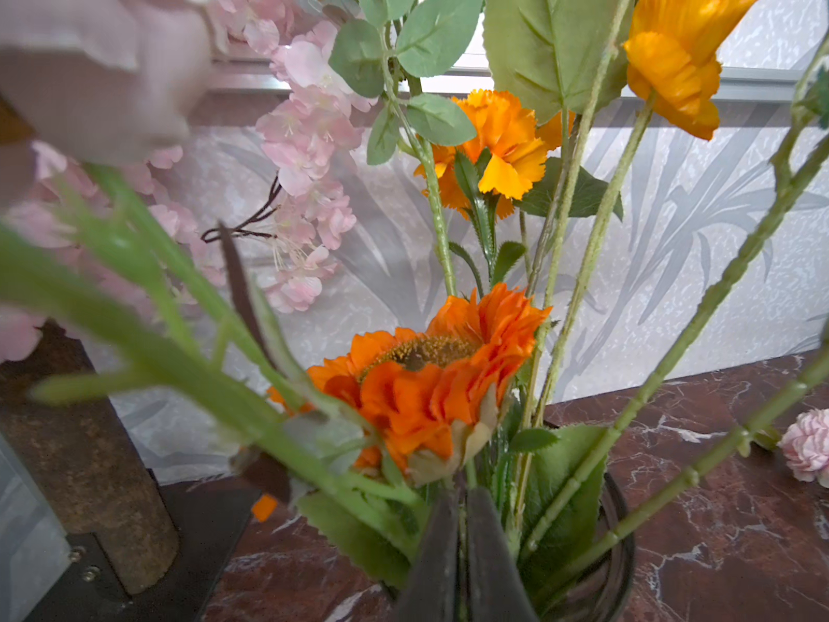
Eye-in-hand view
[request] If the robot pushed the brown trunk sideways toward the orange sunflower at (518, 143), would it push to the right or left, as seen by the camera?
[reply] right
[request] With x set to the orange sunflower's center column, would img[:, x:] contain the pink flower at (819, 441)'s center?
[reply] yes
[request] Which side edge of the frame is the brown trunk farthest from: right or left?
[reply] right
[request] With y pointing up, when moving the mouse from the orange sunflower to the brown trunk, is the vertical offset negative or positive?
[reply] negative
[request] Holding the gripper still, which way must the pink flower at (819, 441) be shifted, left or right as the camera sees it, to end up at the gripper?
[reply] left
[request] By the rule that equal-sized things look smaller with distance, which of two equal-sized objects at these positions would seem largest, the pink flower at (819, 441) or the brown trunk?
[reply] the brown trunk
